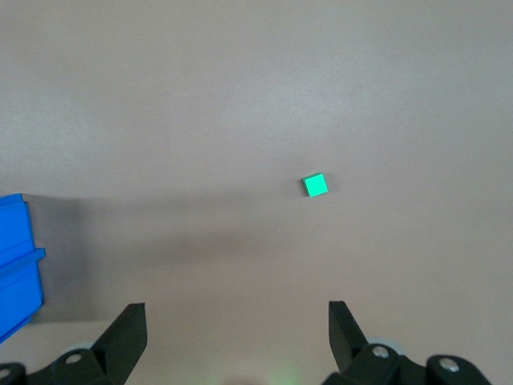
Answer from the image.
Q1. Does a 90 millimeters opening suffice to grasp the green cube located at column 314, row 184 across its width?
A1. yep

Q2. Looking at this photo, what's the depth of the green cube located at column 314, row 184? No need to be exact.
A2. 58 centimeters

